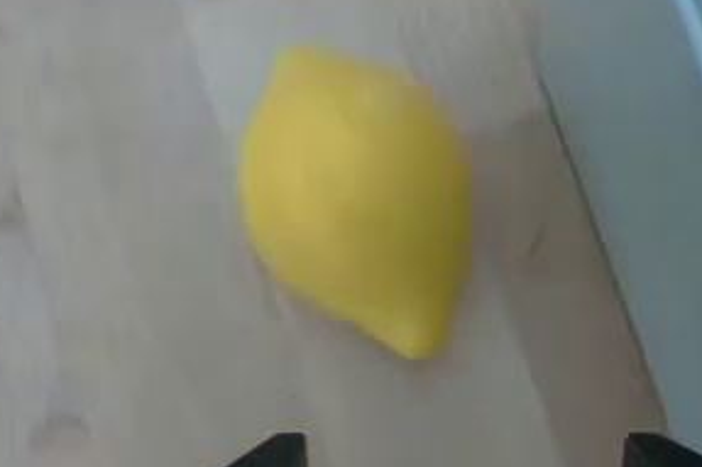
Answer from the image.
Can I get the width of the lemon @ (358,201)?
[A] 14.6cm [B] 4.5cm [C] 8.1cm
[B] 4.5cm
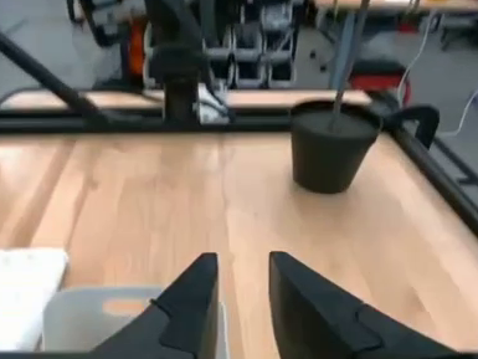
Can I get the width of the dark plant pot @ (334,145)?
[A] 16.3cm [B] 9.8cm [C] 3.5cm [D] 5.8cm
[B] 9.8cm
